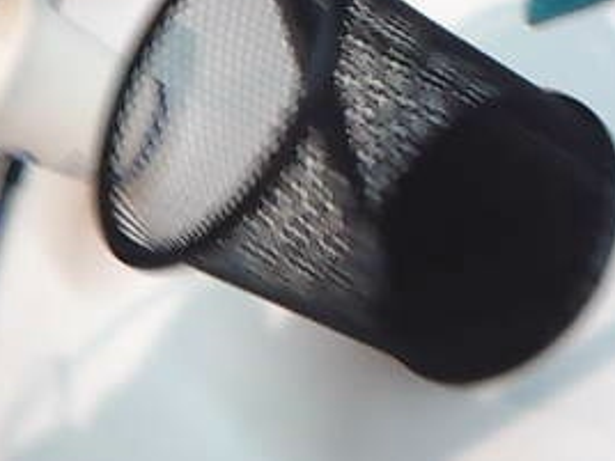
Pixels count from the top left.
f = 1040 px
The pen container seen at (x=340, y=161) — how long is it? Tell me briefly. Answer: Physically, the pen container seen at (x=340, y=161) is about 0.125m in length.
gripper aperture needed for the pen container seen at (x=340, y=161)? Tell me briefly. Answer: To grasp the pen container seen at (x=340, y=161), the gripper must open about 0.077m.
